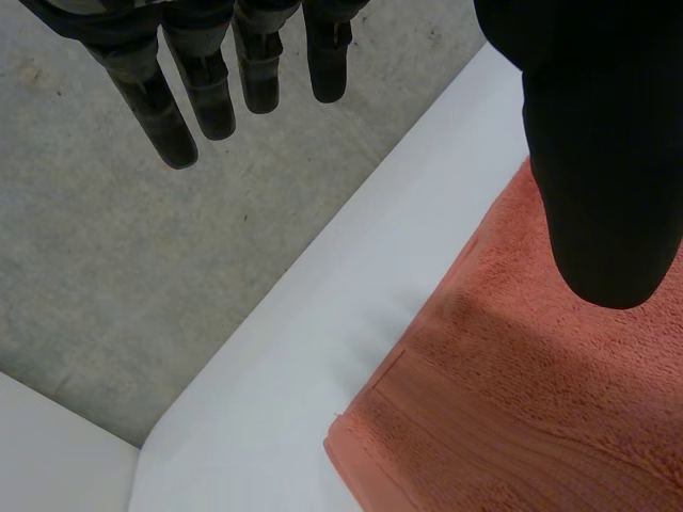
Query: Find the distance between point 433,204 and the camera. Tell me briefly.
Result: Looks like 0.41 m.
Query: Give the 3D distance separating point 433,204 and point 447,137. Answer in a sentence.
Result: I'd say 0.14 m.
Query: Quick check: how far is point 394,21 from point 187,341? Tell me briefly.
Result: Roughly 0.58 m.
Query: What is the Euclidean distance between point 290,377 and point 238,345? Answer in a sentence.
Result: I get 0.20 m.
Query: Check: point 394,21 nearer than 1 m to camera?
Result: Yes.
Query: how much behind point 290,377 is point 447,137
Answer in a sentence.
Result: Depth difference is 0.12 m.
Query: Depth to point 187,341, please. Tell me briefly.
Result: 0.61 m, roughly.
